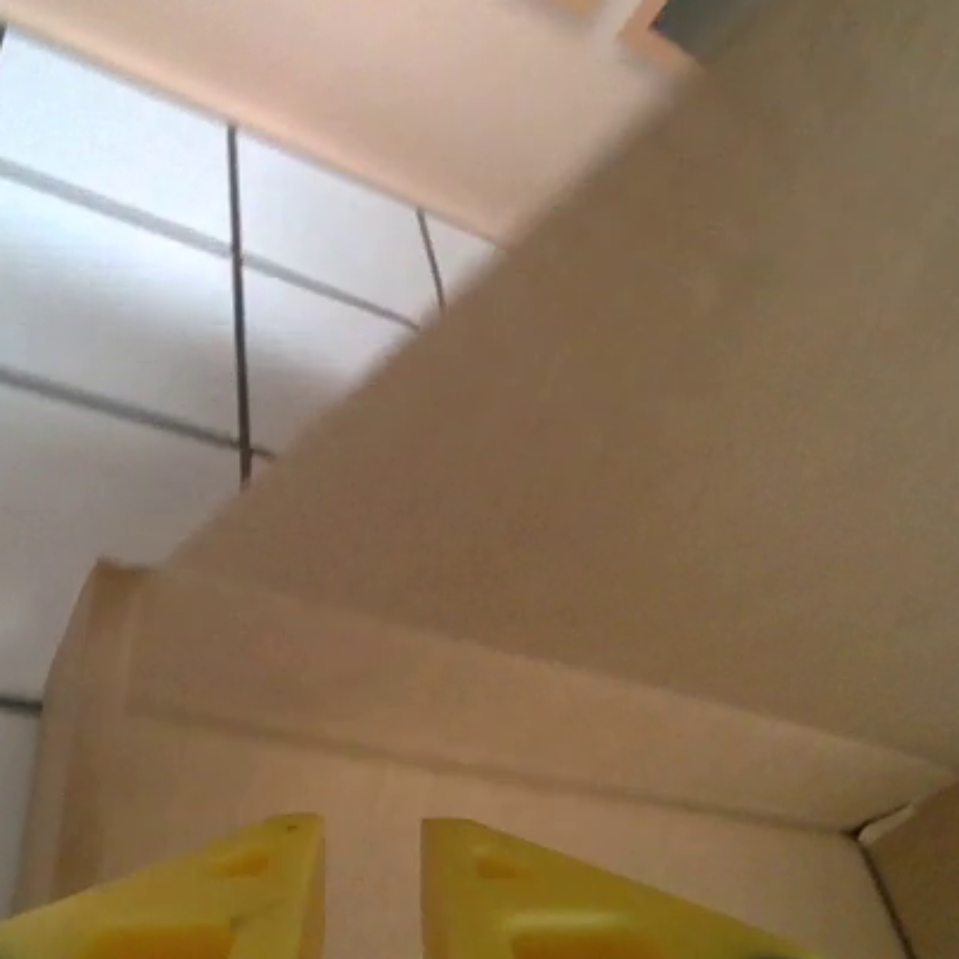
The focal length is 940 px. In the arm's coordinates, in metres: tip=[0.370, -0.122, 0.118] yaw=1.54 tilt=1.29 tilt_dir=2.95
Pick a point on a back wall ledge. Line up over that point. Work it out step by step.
Back wall ledge: pixel (316, 65)
Going straight down, the gripper lands: below the image
Error right in the image ≈ 0.012 m
Error up in the image ≈ 0.418 m
Image right, in the arm's axes = (cos(yaw), sin(yaw)) = (cos(1.54), sin(1.54)) = (0.031, 1.000)
Image up, in the arm's axes = (-sin(yaw), cos(yaw)) = (-1.000, 0.031)
Move = error right × image right + error up × image up = 0.012 × (0.031, 1.000) + 0.418 × (-1.000, 0.031) = (-0.418, 0.025) m
Target = tip + move = (0.370, -0.122) + (-0.418, 0.025) = (-0.048, -0.097) m
Length of the move = √((-0.418)² + 0.025²) = 0.419 m
Lined up before moving (within 0.02 m)? 0.419 ≥ 0.02, so no
